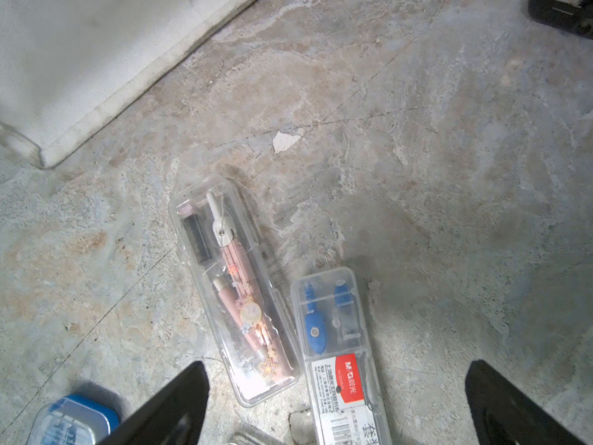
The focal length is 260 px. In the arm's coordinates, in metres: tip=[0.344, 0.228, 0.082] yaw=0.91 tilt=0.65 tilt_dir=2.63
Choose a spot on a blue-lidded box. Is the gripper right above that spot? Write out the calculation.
Blue-lidded box: pixel (73, 423)
Going straight down, the gripper lands at: (345, 337)
Error right in the picture ≈ -0.176 m
Error up in the picture ≈ -0.053 m
Picture right, in the arm's axes = (cos(yaw), sin(yaw)) = (cos(0.91), sin(0.91)) = (0.614, 0.790)
Picture up, in the arm's axes = (-sin(yaw), cos(yaw)) = (-0.790, 0.614)
Move = error right × picture right + error up × picture up = -0.176 × (0.614, 0.790) + (-0.053) × (-0.790, 0.614) = (-0.066, -0.172) m
New position = tip + move = (0.344, 0.228) + (-0.066, -0.172) = (0.278, 0.056) m
Length of the move = √((-0.066)² + (-0.172)²) = 0.184 m
Lined up (within 0.02 m)? 0.184 ≥ 0.02, so no
